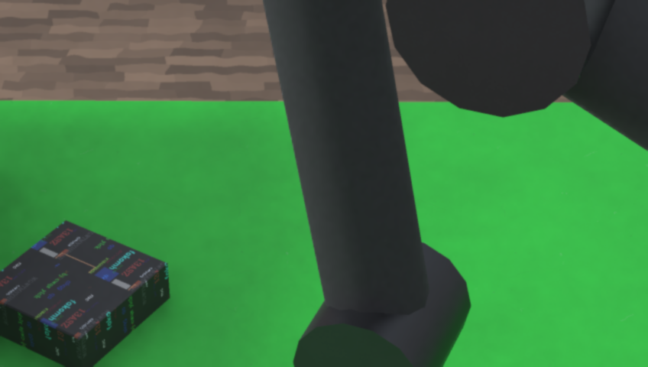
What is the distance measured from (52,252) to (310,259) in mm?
160

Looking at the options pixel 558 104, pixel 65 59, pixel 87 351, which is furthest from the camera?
pixel 65 59

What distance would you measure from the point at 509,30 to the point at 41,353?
0.570 m

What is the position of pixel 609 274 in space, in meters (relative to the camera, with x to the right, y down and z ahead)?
(0.177, 0.057, 1.021)

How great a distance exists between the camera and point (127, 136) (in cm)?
114.4

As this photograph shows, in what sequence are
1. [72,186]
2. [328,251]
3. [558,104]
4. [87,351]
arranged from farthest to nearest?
[558,104]
[72,186]
[87,351]
[328,251]

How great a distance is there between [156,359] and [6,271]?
0.106m

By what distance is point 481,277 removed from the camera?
40.11 inches

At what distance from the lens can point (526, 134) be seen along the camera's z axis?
1.147m

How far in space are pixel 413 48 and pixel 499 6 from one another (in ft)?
0.100

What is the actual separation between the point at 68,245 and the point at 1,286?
0.052m

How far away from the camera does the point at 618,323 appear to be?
0.983m

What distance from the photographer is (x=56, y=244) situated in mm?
998

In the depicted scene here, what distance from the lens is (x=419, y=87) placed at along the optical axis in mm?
2499

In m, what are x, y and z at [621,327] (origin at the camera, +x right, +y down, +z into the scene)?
(0.177, 0.086, 0.980)

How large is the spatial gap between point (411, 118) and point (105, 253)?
0.274 m

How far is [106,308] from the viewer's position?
0.950 metres

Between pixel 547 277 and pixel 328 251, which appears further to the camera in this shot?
pixel 547 277

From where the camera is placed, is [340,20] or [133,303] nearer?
[340,20]

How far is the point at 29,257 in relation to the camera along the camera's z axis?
988 mm

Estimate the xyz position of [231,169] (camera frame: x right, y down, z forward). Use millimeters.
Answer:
(-62, -10, 1112)

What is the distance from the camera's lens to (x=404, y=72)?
99.78 inches
